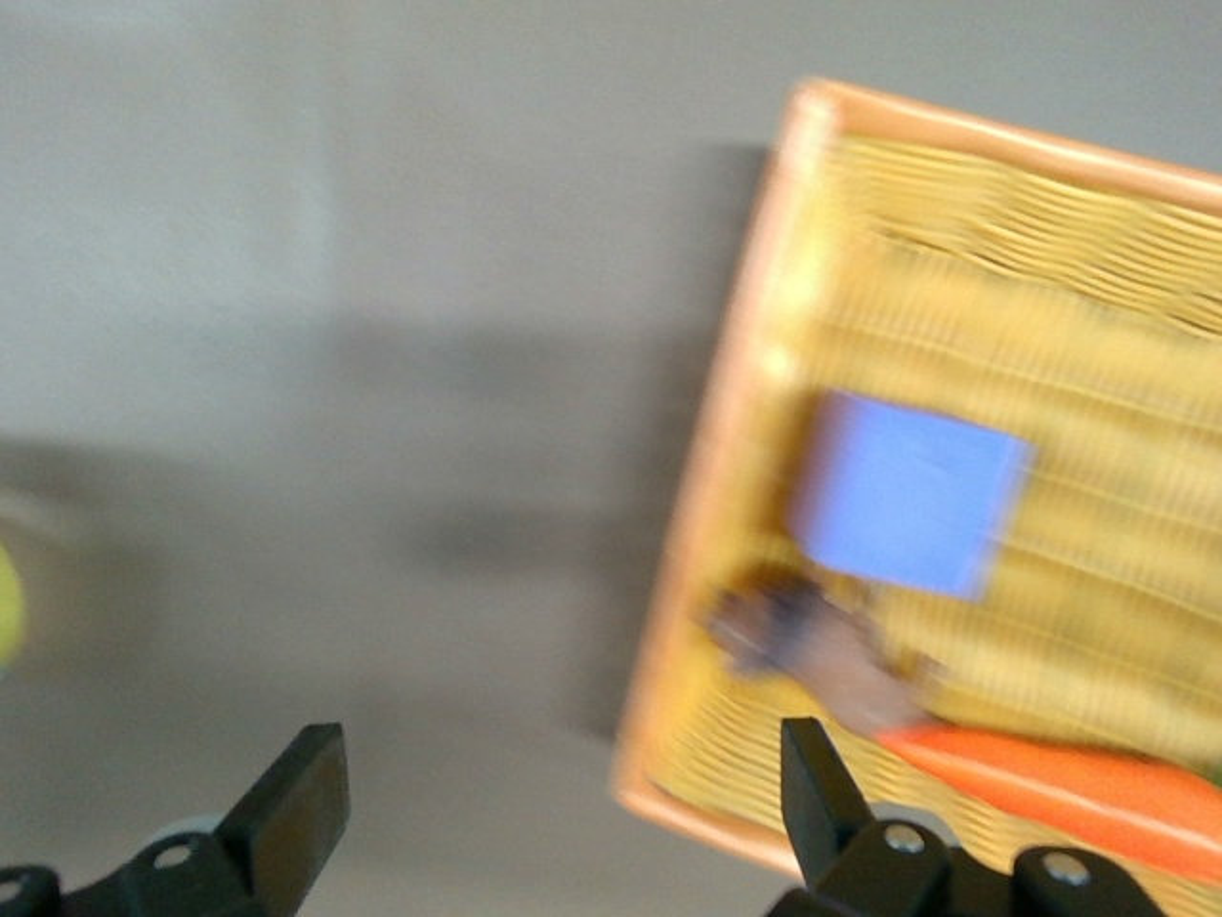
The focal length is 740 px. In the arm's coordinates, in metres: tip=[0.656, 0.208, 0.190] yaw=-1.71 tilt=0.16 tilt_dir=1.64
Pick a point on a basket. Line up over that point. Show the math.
Basket: pixel (1003, 277)
Where the gripper would land: (648, 532)
Offset right in the picture ≈ 0.148 m
Offset up in the picture ≈ 0.111 m
Picture right, in the arm's axes = (cos(yaw), sin(yaw)) = (cos(-1.71), sin(-1.71)) = (-0.139, -0.990)
Picture up, in the arm's axes = (-sin(yaw), cos(yaw)) = (0.990, -0.139)
Move = offset right × picture right + offset up × picture up = 0.148 × (-0.139, -0.990) + 0.111 × (0.990, -0.139) = (0.089, -0.162) m
Goal = tip + move = (0.656, 0.208) + (0.089, -0.162) = (0.745, 0.046) m
Distance to move = √(0.089² + (-0.162)²) = 0.185 m
Lined up before the move (within 0.02 m)? 0.185 ≥ 0.02, so no
